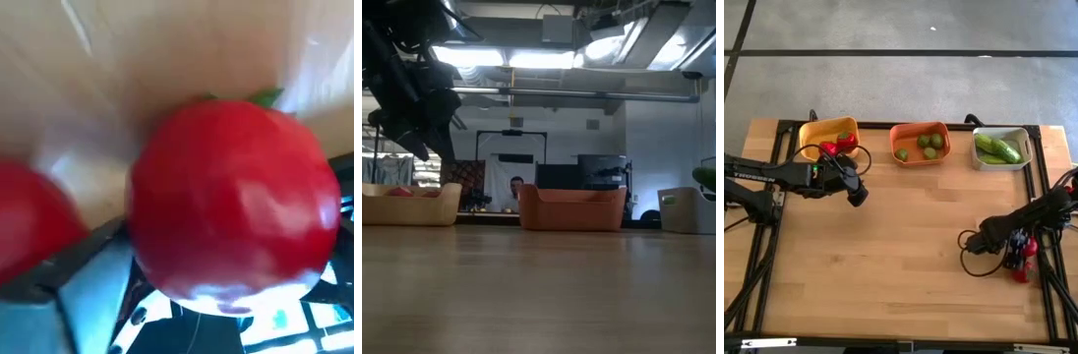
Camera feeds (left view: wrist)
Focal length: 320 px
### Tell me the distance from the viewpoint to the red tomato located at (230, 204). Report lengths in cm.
I'd say 7.5 centimetres.

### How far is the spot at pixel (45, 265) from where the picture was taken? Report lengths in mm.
I'd estimate 71 millimetres.

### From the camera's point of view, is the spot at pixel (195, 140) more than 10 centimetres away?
No.

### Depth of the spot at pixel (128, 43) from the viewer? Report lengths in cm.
It's 8.2 centimetres away.

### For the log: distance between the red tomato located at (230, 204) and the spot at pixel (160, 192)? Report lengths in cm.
Close to 1.9 centimetres.

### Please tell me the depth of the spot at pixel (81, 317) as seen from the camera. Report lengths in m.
About 0.067 metres.

